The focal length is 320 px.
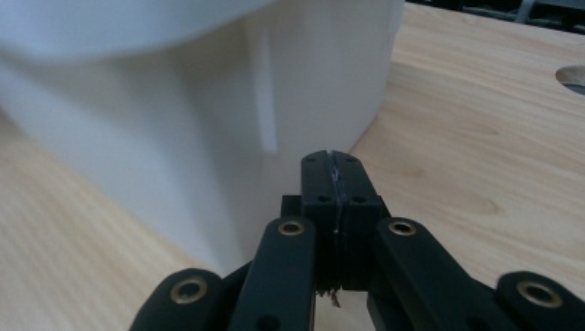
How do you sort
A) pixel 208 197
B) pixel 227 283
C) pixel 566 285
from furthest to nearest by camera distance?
pixel 566 285 → pixel 208 197 → pixel 227 283

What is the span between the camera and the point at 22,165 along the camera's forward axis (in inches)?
8.19

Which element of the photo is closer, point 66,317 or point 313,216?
point 313,216

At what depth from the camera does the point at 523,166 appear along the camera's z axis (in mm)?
183

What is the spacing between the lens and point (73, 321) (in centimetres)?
13.6

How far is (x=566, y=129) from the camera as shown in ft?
0.67

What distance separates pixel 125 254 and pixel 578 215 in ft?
0.75

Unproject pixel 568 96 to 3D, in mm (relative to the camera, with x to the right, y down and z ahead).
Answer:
(202, -50, 228)

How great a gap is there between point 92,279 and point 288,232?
126 mm

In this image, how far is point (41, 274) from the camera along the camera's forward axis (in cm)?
15.1

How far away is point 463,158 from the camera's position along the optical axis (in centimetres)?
19.0

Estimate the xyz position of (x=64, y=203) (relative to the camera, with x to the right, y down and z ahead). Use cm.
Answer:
(-13.1, 2.2, 18.2)

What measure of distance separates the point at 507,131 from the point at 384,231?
0.598 ft

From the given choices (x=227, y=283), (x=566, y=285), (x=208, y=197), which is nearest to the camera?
(x=227, y=283)

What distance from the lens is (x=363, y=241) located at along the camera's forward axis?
7.9 centimetres

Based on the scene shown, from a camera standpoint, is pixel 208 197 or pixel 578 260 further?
pixel 578 260

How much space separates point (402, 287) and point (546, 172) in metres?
0.17

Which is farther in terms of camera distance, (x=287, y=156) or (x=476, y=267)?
(x=476, y=267)

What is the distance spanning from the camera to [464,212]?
16.3 centimetres

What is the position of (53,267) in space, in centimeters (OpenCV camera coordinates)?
(-11.7, 5.0, 15.4)

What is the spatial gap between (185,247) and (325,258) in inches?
3.44

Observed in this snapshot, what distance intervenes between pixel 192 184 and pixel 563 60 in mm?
323

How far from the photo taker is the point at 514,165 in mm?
183
